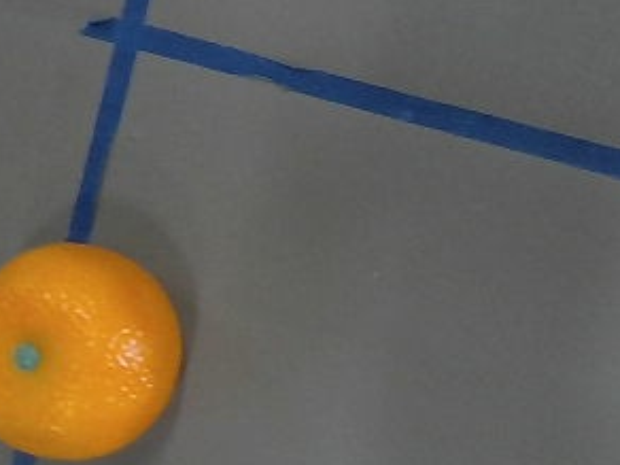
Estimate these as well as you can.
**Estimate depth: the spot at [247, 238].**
Roughly 14.9 inches.

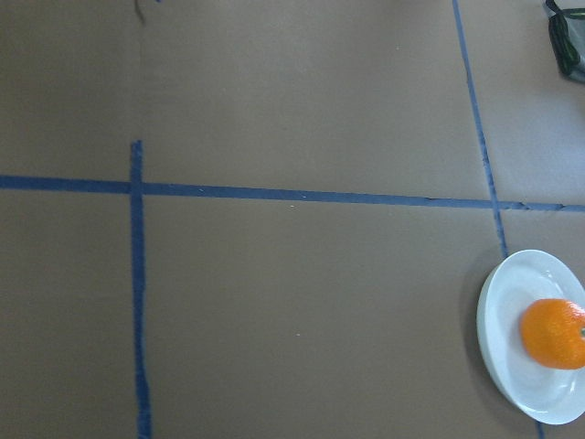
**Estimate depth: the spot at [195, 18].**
Roughly 15.4 inches.

